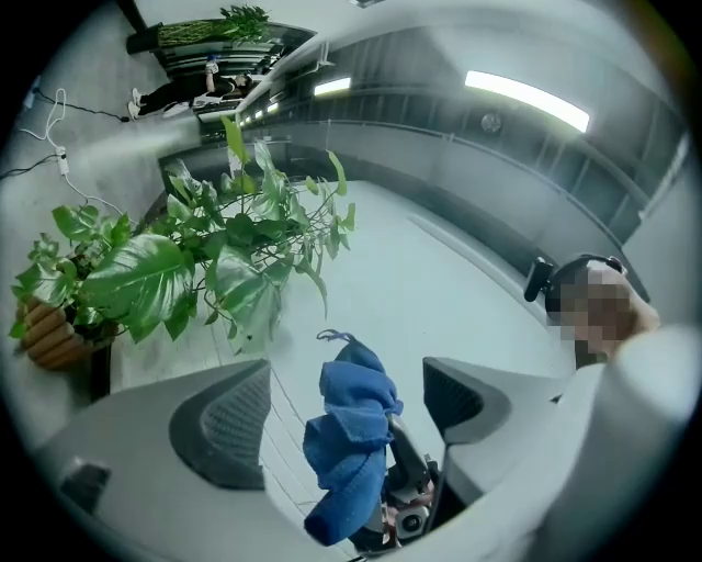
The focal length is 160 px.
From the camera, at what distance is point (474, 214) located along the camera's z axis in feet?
4.97

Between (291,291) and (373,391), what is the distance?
754mm

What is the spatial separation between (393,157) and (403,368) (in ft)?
8.00

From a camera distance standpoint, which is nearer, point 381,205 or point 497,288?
point 497,288

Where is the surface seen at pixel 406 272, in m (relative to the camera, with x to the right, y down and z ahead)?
(0.386, -0.047, 1.084)

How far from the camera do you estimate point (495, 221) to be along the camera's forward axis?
53.01 inches

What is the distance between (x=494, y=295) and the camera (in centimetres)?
104.6

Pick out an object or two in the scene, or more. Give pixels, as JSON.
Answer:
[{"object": "plant", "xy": [185, 263]}, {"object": "cloth", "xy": [352, 439]}]

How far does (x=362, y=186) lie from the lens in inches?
94.56

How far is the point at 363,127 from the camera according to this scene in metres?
1.99

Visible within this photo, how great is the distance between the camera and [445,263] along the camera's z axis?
123.0cm

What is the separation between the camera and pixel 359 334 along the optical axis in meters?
0.73

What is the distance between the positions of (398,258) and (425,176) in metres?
1.35

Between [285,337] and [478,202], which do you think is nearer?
[285,337]

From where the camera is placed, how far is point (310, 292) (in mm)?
860

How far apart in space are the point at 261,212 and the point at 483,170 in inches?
78.08

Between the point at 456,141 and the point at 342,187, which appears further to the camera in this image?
the point at 456,141

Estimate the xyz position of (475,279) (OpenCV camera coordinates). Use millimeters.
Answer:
(1022, -3, 1152)
